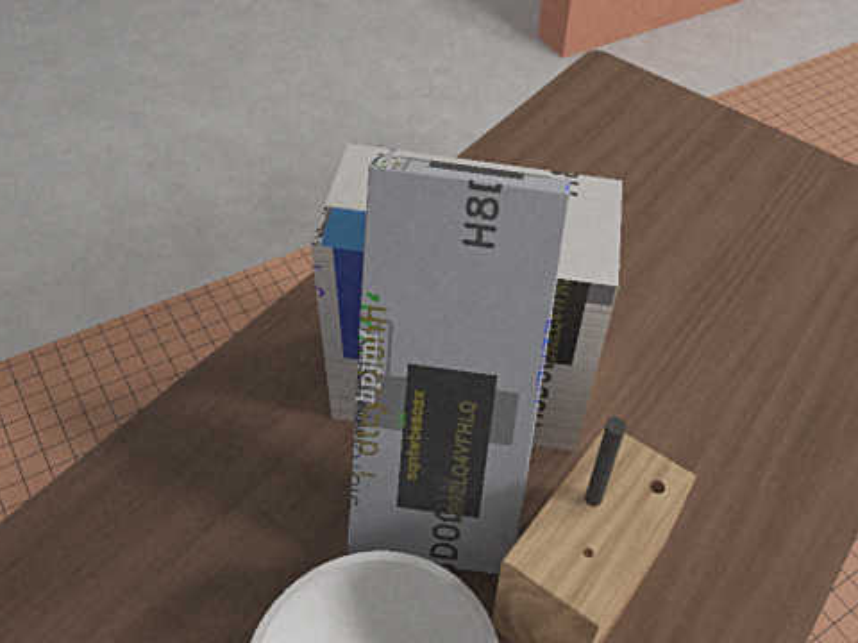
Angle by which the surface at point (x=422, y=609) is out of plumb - 45 deg
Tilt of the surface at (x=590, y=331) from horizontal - 90 deg
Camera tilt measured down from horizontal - 50 deg
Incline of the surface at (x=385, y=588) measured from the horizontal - 51 deg
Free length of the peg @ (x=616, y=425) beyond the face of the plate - 5cm
